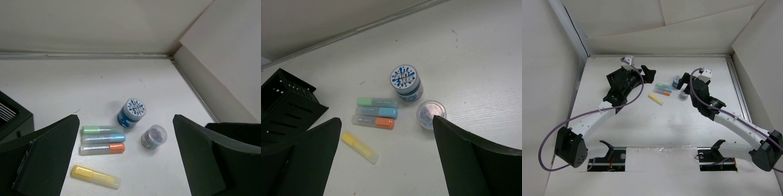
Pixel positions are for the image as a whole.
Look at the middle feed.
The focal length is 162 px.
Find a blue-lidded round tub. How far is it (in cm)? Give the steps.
Pixel: (406, 81)
Edge pixels: (398, 66), (415, 100)
Size in pixels = √((415 − 398)² + (100 − 66)²) = 38 px
True size ≈ 8.8 cm
Distance = focal length × true size ÷ size in pixels = 162 × 8.8 ÷ 38 = 37.5 cm
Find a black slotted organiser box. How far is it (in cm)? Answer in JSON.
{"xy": [286, 107], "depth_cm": 39.0}
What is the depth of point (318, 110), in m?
0.47
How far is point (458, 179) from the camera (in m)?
0.09
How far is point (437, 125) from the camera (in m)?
0.13
